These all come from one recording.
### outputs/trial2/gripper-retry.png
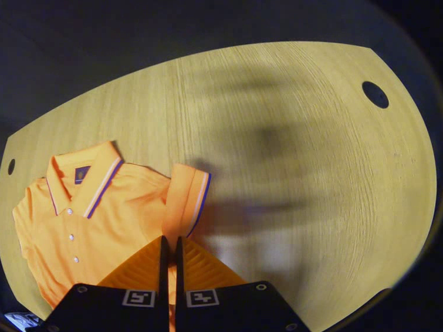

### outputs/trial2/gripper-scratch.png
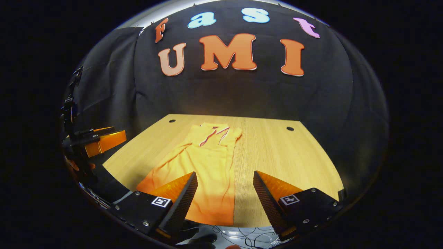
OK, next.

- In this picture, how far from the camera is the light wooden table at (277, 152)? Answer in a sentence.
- From the viewpoint of this photo, the light wooden table at (277, 152) is 41.9 centimetres away.
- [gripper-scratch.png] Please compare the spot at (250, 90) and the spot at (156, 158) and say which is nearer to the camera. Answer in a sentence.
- Between the spot at (250, 90) and the spot at (156, 158), the one that comes first in depth is the spot at (156, 158).
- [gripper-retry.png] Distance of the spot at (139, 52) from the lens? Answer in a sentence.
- Measured from the camera, the spot at (139, 52) is 22.1 centimetres away.
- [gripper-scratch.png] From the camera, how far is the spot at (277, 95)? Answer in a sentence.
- The camera sees the spot at (277, 95) at a depth of 63.5 centimetres.
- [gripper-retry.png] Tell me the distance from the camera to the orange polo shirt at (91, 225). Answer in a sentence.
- The depth of the orange polo shirt at (91, 225) is 19.5 centimetres.
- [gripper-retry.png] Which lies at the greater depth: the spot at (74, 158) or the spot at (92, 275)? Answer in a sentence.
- Looking at the spot at (74, 158) and the spot at (92, 275), the one further back is the spot at (74, 158).
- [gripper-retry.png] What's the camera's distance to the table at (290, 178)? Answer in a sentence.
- The depth at the table at (290, 178) is 19.0 centimetres.
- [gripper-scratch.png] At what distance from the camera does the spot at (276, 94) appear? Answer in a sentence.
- The distance from the camera to the spot at (276, 94) is 63.2 centimetres.
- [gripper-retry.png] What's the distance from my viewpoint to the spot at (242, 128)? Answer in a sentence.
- Looking through the camera, the spot at (242, 128) is about 21.4 centimetres away.
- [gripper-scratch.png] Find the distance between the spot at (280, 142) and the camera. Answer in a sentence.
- Looking through the camera, the spot at (280, 142) is about 48.5 centimetres away.
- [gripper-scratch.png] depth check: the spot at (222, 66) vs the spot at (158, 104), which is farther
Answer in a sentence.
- Given the spot at (222, 66) and the spot at (158, 104), the farther one from the lens is the spot at (158, 104).
